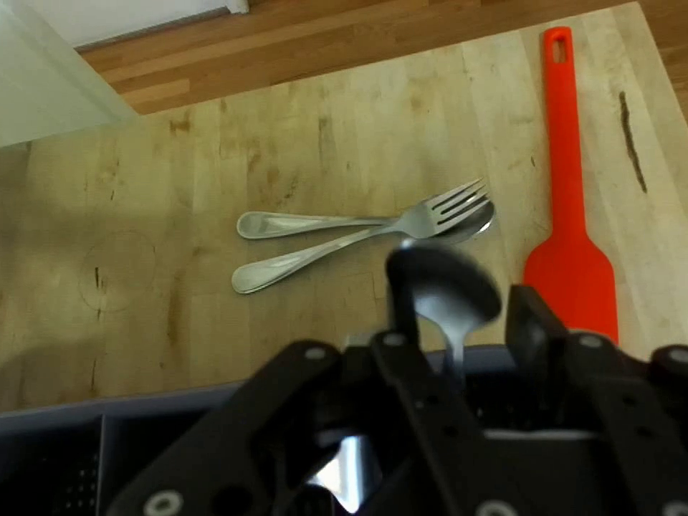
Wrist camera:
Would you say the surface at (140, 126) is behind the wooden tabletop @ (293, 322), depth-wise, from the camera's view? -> Yes.
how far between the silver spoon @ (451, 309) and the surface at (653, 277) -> Somewhere around 23.2 centimeters.
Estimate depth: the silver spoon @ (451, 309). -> That's 15.9 centimeters.
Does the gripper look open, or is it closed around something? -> It looks closed around a spoon, though the blur makes it hard to be certain.
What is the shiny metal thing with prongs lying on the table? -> It is a fork.
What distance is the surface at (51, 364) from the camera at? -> The camera is 41.1 centimeters from the surface at (51, 364).
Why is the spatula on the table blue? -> It's red, not blue.
